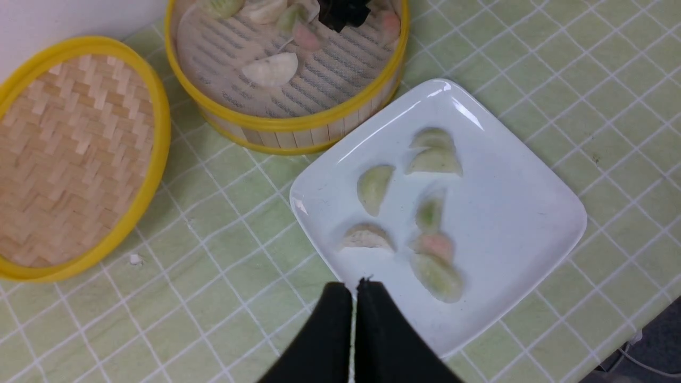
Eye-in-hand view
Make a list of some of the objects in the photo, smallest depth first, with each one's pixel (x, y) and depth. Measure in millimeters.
1. white dumpling: [442, 281]; 451 mm
2. white dumpling: [362, 235]; 470 mm
3. round bamboo steamer basket: [315, 132]; 479 mm
4. white dumpling: [372, 185]; 489 mm
5. white square plate: [511, 221]; 489 mm
6. white dumpling: [429, 213]; 492 mm
7. white dumpling: [433, 159]; 493 mm
8. white dumpling: [433, 137]; 505 mm
9. white dumpling: [277, 70]; 507 mm
10. woven bamboo steamer lid: [85, 134]; 513 mm
11. green dumpling: [285, 24]; 531 mm

